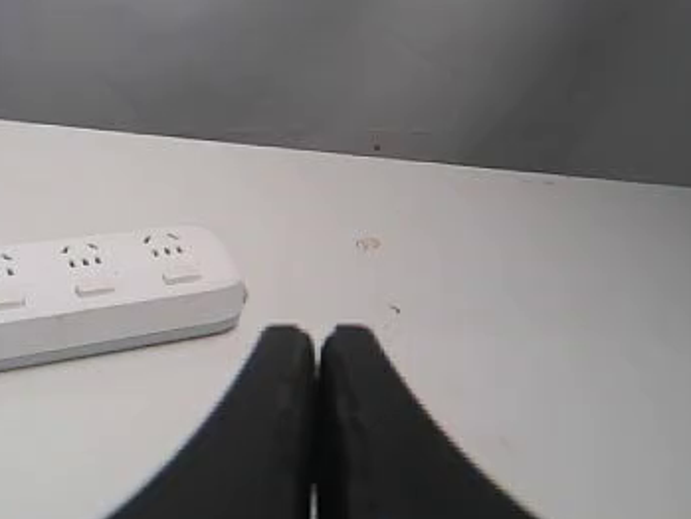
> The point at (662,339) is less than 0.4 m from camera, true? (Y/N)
N
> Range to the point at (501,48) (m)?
0.895 m
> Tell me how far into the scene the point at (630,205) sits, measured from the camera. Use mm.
677 mm
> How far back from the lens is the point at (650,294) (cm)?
56.7 cm
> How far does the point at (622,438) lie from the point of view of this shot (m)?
0.450 m
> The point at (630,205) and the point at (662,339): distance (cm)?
17.3 cm
